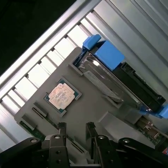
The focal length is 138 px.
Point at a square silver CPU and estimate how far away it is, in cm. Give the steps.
Position in the image: (61, 96)
Endpoints: (53, 105), (69, 87)
Apparent span = √((69 − 53)² + (105 − 87)²) = 24 px
True span ≈ 4.9 cm
Depth = focal length × true span / apparent span = 138 × 4.9 / 24 = 28.2 cm
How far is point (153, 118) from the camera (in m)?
0.305
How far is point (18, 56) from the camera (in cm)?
108.2
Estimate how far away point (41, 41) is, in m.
0.295
